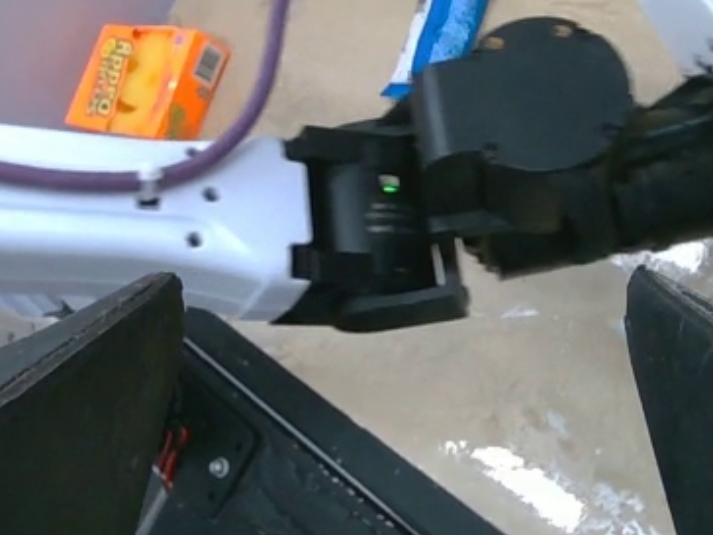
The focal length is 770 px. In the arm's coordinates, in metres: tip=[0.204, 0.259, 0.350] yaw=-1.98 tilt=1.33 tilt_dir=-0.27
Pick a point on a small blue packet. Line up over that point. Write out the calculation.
Small blue packet: pixel (445, 22)
Going straight down, the gripper lands at: (712, 444)
Offset right in the picture ~ -0.137 m
Offset up in the picture ~ 0.299 m
Picture right, in the arm's axes = (cos(yaw), sin(yaw)) = (cos(-1.98), sin(-1.98)) = (-0.398, -0.917)
Picture up, in the arm's axes = (-sin(yaw), cos(yaw)) = (0.917, -0.398)
Move = offset right * picture right + offset up * picture up = -0.137 * (-0.398, -0.917) + 0.299 * (0.917, -0.398) = (0.329, 0.007) m
New position = tip + move = (0.204, 0.259) + (0.329, 0.007) = (0.533, 0.266) m
Distance to move = sqrt(0.329**2 + 0.007**2) = 0.329 m
Lined up before moving (within 0.02 m)? 0.329 >= 0.02, so no
